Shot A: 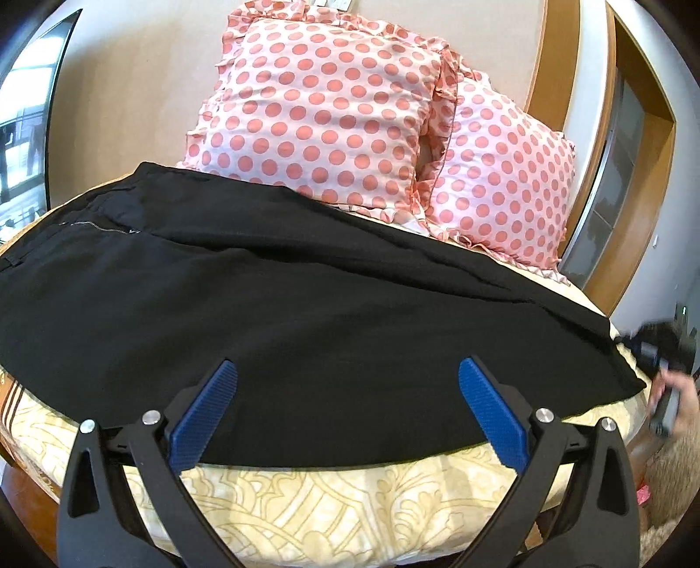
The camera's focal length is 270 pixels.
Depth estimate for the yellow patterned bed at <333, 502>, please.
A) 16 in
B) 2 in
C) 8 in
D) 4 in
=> D) 4 in
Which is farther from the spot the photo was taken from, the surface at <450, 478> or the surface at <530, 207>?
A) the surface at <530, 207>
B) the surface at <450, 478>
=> A) the surface at <530, 207>
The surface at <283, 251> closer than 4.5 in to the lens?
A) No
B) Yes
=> A) No
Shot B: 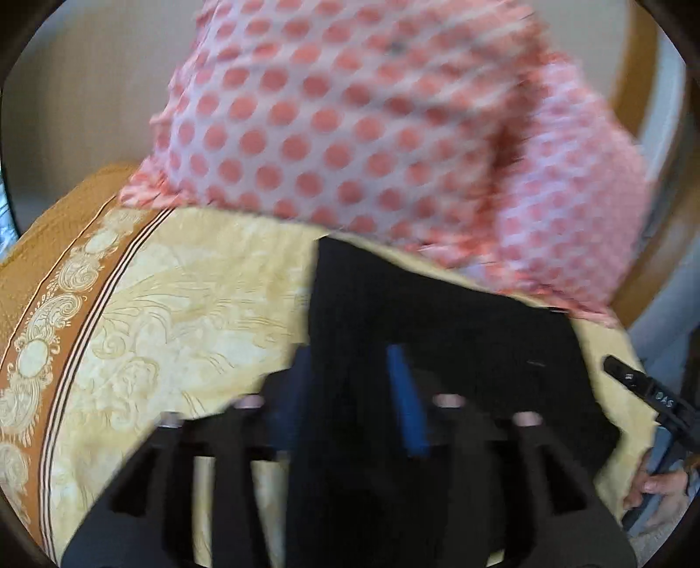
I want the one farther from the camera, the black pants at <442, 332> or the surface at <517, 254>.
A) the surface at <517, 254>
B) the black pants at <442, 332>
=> A) the surface at <517, 254>
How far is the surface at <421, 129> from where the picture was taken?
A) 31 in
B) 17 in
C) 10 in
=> C) 10 in
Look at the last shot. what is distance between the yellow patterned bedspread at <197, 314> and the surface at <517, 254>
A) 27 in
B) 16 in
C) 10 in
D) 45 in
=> B) 16 in
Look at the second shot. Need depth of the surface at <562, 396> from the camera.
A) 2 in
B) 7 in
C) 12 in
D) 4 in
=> B) 7 in
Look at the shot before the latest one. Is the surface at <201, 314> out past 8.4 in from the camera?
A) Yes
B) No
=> B) No
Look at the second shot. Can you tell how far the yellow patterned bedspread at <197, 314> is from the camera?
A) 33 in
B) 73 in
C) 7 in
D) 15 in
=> C) 7 in
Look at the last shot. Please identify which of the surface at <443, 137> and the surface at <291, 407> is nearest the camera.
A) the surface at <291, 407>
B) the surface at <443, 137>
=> A) the surface at <291, 407>
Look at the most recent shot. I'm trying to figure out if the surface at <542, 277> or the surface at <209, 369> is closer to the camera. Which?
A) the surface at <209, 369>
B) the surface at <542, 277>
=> A) the surface at <209, 369>
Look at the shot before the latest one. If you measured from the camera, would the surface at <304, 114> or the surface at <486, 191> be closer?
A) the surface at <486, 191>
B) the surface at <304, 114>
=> B) the surface at <304, 114>
